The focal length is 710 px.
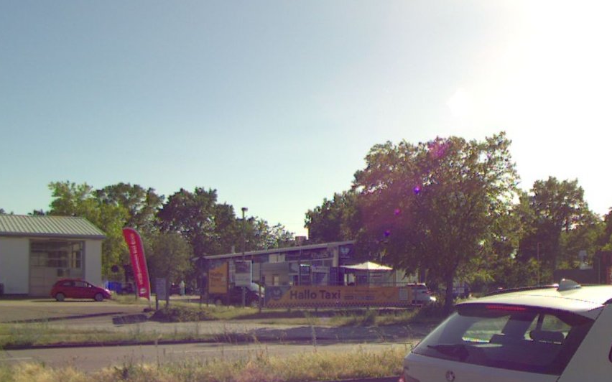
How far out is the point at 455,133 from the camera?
107ft

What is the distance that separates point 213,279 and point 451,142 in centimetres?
1344

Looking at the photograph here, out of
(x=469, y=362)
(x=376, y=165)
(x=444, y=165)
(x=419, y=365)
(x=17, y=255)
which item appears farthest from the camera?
(x=17, y=255)

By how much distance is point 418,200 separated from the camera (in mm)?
31652

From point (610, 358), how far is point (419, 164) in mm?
29228

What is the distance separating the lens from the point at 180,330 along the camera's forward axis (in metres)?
21.8

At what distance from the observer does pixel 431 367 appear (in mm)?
3813

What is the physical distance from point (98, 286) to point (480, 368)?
49.2 meters

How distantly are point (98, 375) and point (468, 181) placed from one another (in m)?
24.1

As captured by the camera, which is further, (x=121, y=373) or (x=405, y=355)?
(x=121, y=373)

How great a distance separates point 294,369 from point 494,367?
6.36m

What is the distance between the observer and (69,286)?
49.2 meters

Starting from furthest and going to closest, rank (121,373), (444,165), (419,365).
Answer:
(444,165) → (121,373) → (419,365)

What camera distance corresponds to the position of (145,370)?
8878 mm

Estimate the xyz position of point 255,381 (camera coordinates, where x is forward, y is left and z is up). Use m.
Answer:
(9.03, 0.65, -2.36)

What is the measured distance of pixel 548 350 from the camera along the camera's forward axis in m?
3.38

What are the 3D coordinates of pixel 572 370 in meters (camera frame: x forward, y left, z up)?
(3.27, -1.29, -0.83)

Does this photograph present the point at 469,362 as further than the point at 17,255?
No

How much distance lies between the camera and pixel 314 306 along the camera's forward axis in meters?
33.9

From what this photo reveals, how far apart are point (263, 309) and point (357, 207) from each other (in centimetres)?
629

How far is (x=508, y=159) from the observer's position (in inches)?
1276

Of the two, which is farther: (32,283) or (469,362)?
(32,283)

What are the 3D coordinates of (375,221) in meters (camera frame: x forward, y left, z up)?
(30.36, -3.03, -1.24)
